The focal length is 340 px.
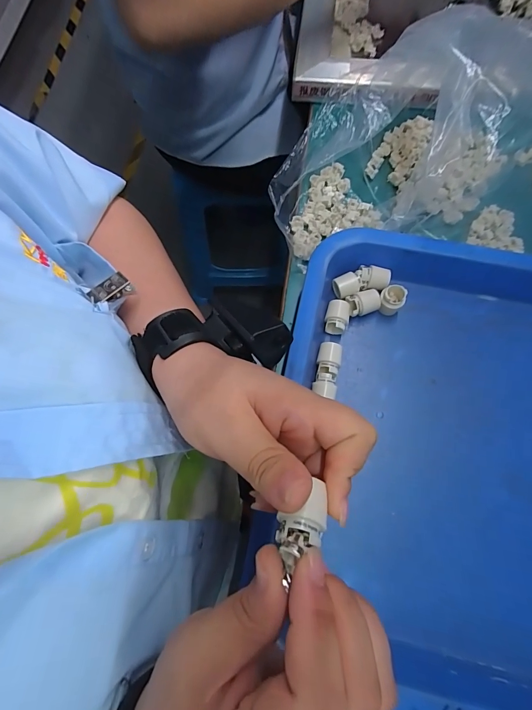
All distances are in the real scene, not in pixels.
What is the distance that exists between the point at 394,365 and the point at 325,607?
0.226 metres

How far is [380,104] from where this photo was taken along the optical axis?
13.50 inches

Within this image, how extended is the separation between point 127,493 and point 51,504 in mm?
34

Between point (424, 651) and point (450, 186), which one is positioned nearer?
point (424, 651)

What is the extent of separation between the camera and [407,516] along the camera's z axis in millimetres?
280

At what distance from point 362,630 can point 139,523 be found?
117mm

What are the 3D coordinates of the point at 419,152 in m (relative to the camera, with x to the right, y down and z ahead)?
(0.165, -0.218, 0.368)

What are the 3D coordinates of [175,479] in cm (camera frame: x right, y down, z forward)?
(-6.9, 9.5, 26.0)

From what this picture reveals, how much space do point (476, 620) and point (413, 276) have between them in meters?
0.280

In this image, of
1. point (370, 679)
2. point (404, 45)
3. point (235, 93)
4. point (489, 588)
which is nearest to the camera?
point (370, 679)

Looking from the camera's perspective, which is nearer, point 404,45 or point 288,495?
point 288,495

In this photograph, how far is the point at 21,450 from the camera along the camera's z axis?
141 mm

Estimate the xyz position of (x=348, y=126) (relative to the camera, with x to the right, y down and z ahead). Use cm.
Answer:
(8.5, -23.7, 35.5)

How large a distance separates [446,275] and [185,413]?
0.272 meters

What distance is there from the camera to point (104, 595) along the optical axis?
0.161 meters

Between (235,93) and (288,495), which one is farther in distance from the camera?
(235,93)

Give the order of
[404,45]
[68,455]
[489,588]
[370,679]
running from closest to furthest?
[370,679]
[68,455]
[489,588]
[404,45]

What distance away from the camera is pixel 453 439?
0.968 feet

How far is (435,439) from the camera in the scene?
29.5 centimetres

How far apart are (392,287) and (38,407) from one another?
27.5 centimetres

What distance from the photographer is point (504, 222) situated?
342 mm

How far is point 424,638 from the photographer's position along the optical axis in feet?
0.811

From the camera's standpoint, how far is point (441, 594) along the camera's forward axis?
0.263m
